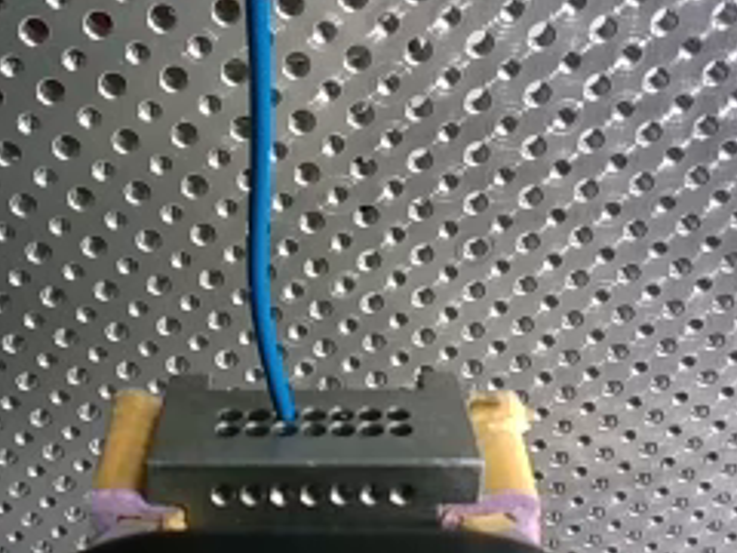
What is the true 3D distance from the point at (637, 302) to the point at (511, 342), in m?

roughly 0.051 m

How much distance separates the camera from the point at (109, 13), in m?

The camera is 0.284 m from the point at (109, 13).

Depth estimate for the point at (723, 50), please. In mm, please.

Around 318 mm.

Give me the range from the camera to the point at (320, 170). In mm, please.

I'd say 325 mm.

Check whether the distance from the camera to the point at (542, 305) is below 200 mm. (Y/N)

N.

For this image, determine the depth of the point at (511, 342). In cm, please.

Its depth is about 38.0 cm.

